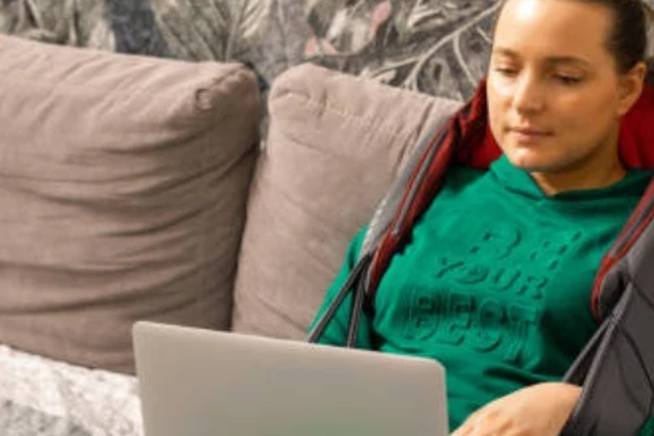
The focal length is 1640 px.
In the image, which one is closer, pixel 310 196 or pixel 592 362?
pixel 592 362

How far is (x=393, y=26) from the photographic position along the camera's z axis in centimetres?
229

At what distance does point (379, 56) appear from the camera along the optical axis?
231 cm

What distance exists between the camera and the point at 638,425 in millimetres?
1620

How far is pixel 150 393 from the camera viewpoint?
153 cm

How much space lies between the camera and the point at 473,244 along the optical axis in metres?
1.85

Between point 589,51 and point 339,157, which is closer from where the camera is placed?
point 589,51

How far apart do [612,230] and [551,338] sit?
14 centimetres

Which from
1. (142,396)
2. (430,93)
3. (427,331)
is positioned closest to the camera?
(142,396)

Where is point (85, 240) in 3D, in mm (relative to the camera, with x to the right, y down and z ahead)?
(-340, 32, 2304)

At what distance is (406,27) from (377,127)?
242 mm

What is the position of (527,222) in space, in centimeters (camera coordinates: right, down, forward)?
(22, 0, 183)

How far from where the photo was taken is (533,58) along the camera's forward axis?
1.74 meters

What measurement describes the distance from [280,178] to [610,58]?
23.0 inches

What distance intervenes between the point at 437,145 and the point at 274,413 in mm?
576

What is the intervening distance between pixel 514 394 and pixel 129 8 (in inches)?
45.2

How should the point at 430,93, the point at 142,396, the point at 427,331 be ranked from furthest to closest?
the point at 430,93 > the point at 427,331 > the point at 142,396

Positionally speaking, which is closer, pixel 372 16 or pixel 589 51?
pixel 589 51

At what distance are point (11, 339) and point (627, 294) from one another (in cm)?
107

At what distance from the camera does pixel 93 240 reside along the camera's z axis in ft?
7.55

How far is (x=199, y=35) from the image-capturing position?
2.48 meters

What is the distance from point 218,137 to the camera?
7.39 ft

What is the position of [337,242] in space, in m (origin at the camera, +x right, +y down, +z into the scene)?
(0.01, 0.03, 2.11)
